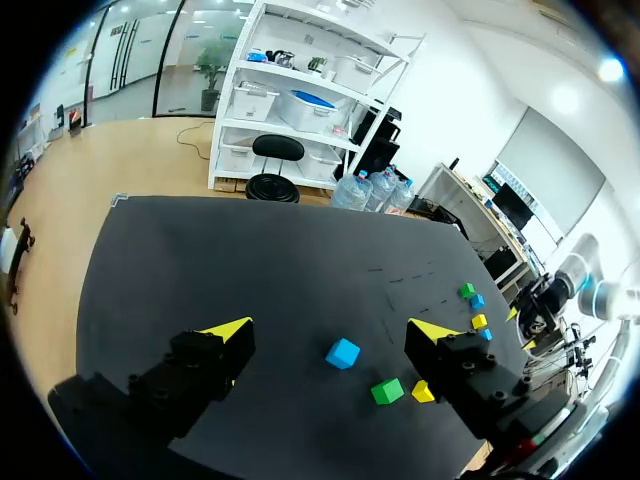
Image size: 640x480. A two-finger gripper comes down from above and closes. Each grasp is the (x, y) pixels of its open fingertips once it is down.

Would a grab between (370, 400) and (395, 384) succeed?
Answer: Yes

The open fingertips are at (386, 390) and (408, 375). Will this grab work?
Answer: No

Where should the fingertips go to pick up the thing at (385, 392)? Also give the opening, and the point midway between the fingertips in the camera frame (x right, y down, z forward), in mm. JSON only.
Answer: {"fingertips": [[368, 378], [397, 406]], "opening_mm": 71, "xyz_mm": [78, 217, 243]}

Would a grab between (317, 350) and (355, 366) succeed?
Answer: Yes

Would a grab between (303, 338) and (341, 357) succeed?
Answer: No

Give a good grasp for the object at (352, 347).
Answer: [[322, 345], [354, 365]]

